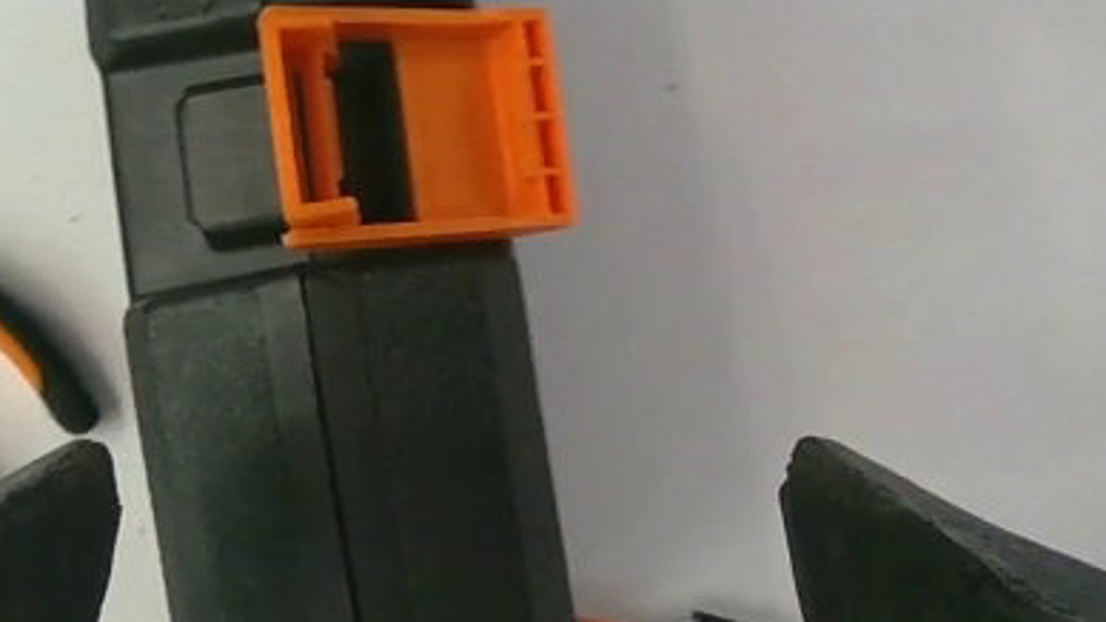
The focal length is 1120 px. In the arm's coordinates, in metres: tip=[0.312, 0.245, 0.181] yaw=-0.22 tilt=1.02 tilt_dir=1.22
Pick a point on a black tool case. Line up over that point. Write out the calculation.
Black tool case: pixel (334, 403)
Going straight down, the gripper lands at: (409, 464)
Offset right in the image ≈ -0.012 m
Offset up in the image ≈ 0.010 m
Image right, in the arm's axes = (cos(yaw), sin(yaw)) = (cos(-0.22), sin(-0.22)) = (0.976, -0.218)
Image up, in the arm's axes = (-sin(yaw), cos(yaw)) = (0.218, 0.976)
Move = offset right × image right + offset up × image up = -0.012 × (0.976, -0.218) + 0.010 × (0.218, 0.976) = (-0.010, 0.012) m
Target = tip + move = (0.312, 0.245) + (-0.010, 0.012) = (0.302, 0.257) m
Length of the move = √((-0.010)² + 0.012²) = 0.016 m
Already lined up (within 0.02 m)? 0.016 < 0.02, so yes
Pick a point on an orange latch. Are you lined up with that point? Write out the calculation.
Orange latch: pixel (417, 126)
Going straight down, the gripper lands at: (409, 464)
Offset right in the image ≈ 0.000 m
Offset up in the image ≈ 0.054 m
Image right, in the arm's axes = (cos(yaw), sin(yaw)) = (cos(-0.22), sin(-0.22)) = (0.976, -0.218)
Image up, in the arm's axes = (-sin(yaw), cos(yaw)) = (0.218, 0.976)
Move = offset right × image right + offset up × image up = 0.000 × (0.976, -0.218) + 0.054 × (0.218, 0.976) = (0.012, 0.053) m
Target = tip + move = (0.312, 0.245) + (0.012, 0.053) = (0.324, 0.298) m
Length of the move = √(0.012² + 0.053²) = 0.054 m
Lined up (within 0.02 m)? 0.054 ≥ 0.02, so no
